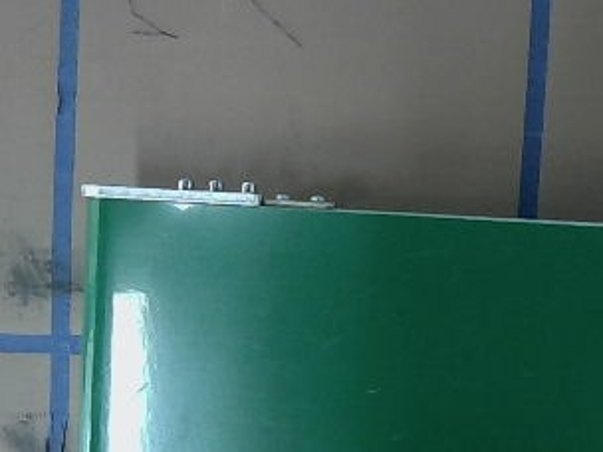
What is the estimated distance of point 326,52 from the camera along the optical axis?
0.48 metres

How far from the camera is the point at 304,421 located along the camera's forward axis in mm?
411

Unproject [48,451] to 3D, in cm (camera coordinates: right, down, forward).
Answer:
(-13.6, 12.1, 48.7)

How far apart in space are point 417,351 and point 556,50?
0.18m

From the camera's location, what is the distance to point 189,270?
1.353 ft

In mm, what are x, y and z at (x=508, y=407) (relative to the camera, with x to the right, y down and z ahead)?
(93, 81, 408)

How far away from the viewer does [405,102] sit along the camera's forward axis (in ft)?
1.57

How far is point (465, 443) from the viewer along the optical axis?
0.41m

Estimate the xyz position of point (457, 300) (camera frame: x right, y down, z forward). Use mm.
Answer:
(69, 33, 408)

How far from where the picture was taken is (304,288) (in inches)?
16.17

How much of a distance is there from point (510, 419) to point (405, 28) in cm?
20.4

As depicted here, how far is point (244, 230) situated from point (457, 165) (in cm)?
12.9

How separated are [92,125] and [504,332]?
9.29 inches

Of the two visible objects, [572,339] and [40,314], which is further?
[40,314]

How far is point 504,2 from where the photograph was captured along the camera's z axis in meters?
0.47

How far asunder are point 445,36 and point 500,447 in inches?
8.20

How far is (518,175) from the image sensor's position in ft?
1.56

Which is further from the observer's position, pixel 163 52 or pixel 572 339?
pixel 163 52

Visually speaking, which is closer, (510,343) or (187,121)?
(510,343)

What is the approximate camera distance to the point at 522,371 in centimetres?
40.7

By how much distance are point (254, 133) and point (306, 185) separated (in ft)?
0.12
